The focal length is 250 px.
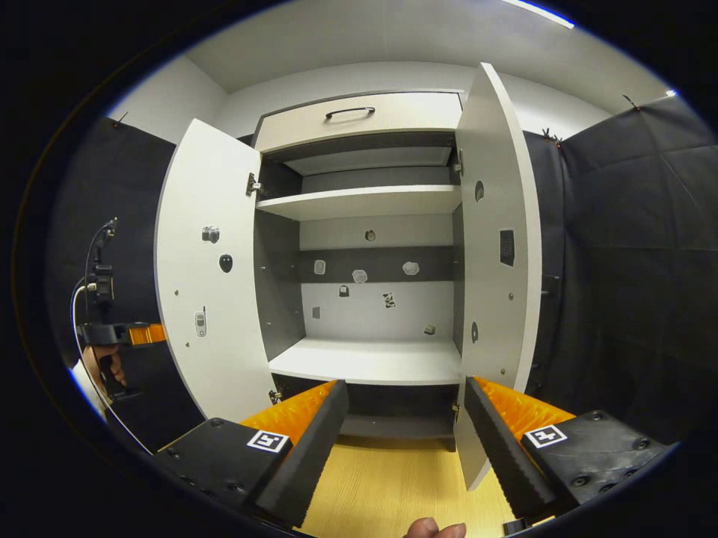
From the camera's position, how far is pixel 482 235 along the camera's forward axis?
0.307 metres

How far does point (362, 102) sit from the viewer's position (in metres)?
0.433

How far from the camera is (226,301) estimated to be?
435 millimetres

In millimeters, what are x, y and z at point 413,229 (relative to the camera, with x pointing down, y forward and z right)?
(-141, 716, 164)

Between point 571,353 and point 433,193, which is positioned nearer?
point 433,193

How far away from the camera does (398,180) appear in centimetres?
69.5

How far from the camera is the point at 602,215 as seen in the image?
547 mm

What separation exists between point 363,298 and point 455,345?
336mm

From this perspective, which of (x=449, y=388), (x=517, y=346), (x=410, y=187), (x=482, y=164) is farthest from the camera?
(x=449, y=388)

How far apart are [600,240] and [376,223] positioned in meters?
0.884

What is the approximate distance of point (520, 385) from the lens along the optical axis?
0.566 feet

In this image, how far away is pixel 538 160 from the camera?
0.783 metres

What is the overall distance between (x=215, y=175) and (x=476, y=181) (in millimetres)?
467

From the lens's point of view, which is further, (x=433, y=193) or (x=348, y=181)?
(x=348, y=181)

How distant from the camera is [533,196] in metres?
0.164

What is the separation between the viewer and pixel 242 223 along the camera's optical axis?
1.573 ft

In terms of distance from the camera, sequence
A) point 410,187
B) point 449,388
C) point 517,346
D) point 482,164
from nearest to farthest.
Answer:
point 517,346
point 482,164
point 410,187
point 449,388

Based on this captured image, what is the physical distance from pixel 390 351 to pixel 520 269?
0.545 m

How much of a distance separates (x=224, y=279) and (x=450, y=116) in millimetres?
606

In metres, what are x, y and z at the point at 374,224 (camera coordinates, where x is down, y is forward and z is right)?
(-0.158, 0.740, 0.045)

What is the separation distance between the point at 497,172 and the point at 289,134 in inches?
18.36

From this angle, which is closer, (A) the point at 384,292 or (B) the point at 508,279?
(B) the point at 508,279

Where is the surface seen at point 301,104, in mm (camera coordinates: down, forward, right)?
(-465, 458, -171)
